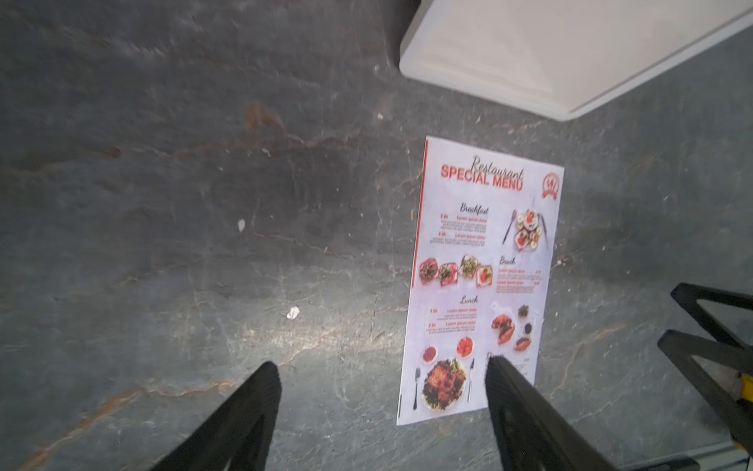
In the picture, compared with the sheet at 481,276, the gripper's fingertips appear lower.
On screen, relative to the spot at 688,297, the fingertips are lower.
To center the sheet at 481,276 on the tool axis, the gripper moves 8.4cm right and 4.4cm down.
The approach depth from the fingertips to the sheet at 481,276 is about 11.6cm.
